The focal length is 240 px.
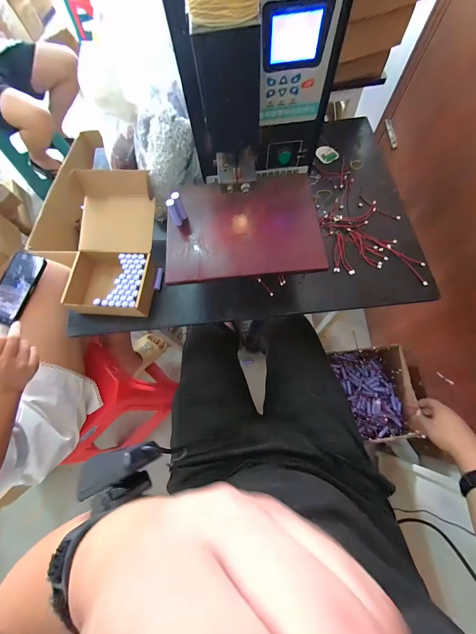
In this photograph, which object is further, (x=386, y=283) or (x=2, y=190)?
(x=2, y=190)

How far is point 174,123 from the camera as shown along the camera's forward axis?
1.389 feet

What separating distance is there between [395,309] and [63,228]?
55.57 inches

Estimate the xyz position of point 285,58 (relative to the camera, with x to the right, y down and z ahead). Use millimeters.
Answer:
(67, -367, 336)

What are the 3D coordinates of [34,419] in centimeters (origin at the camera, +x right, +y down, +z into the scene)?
(-43.4, 21.9, 50.8)

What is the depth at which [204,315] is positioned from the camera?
581 mm

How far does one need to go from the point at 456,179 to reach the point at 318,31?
588 mm

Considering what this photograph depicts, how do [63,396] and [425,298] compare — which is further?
[63,396]

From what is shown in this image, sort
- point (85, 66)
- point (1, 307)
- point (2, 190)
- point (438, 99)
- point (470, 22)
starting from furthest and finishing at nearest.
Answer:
point (2, 190), point (438, 99), point (470, 22), point (1, 307), point (85, 66)

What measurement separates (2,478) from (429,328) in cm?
115.3

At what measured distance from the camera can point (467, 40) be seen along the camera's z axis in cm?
59.6

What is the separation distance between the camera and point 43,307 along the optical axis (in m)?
0.547

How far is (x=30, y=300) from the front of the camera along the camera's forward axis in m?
0.529

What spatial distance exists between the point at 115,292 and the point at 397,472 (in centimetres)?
105.8

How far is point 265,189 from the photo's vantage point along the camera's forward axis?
0.441 m

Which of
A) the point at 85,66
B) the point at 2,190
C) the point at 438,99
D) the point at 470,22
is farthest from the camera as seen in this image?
the point at 2,190

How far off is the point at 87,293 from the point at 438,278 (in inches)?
38.14

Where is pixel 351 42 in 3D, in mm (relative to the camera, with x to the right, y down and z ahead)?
(265, -644, 556)

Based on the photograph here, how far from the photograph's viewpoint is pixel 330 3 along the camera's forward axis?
0.292 meters

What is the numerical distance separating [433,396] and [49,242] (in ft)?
5.086

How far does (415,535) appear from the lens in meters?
0.685

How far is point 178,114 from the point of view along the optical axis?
42.0cm

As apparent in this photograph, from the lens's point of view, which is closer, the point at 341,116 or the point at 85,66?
the point at 85,66
